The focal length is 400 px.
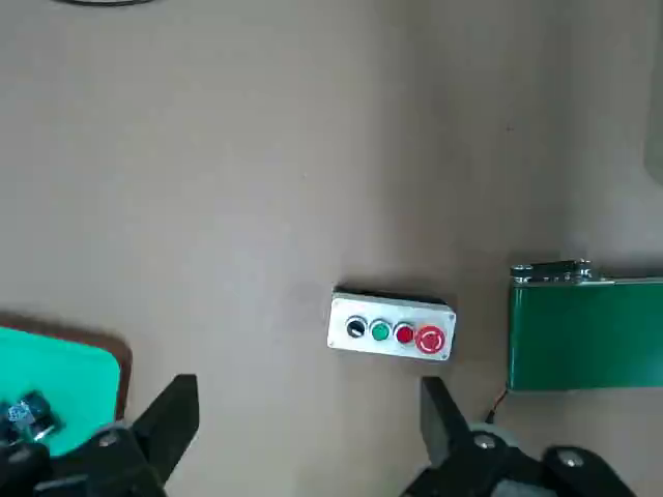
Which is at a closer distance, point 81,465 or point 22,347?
point 81,465

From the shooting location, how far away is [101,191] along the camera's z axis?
591mm

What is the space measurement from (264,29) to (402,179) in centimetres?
28.4

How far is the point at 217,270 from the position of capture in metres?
0.608

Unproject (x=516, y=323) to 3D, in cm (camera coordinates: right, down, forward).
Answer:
(25.3, 9.6, 55.3)

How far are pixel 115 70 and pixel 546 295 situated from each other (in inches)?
26.68

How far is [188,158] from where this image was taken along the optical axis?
1.912ft

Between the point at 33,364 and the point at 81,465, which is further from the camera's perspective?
the point at 33,364

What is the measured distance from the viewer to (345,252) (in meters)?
0.601

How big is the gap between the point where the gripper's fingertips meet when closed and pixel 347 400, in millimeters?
515

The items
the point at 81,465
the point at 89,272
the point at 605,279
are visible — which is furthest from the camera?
the point at 89,272

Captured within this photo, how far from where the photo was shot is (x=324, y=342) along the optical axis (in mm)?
623

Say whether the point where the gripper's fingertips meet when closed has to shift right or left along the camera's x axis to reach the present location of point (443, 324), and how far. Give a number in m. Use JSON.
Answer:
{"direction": "right", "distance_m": 0.159}

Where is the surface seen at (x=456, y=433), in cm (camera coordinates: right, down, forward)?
(3.3, 4.8, 10.6)

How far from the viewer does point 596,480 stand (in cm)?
8.4

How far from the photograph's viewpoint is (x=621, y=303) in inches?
21.41

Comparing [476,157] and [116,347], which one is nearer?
[476,157]

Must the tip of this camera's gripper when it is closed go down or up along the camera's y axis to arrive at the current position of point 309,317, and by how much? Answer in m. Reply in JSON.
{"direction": "down", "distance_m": 0.046}

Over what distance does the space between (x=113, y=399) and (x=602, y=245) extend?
778mm

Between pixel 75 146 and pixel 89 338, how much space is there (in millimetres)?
293

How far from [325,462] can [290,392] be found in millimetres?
134

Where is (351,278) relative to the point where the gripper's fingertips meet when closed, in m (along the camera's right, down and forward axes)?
(0.036, -0.015, 0.451)

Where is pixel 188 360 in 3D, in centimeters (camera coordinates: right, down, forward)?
(-22.9, 16.8, 63.1)

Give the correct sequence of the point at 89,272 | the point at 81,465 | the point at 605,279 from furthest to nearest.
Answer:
the point at 89,272
the point at 605,279
the point at 81,465

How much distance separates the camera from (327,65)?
560mm

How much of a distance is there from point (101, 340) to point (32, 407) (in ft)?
0.465

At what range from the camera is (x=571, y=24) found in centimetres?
54.7
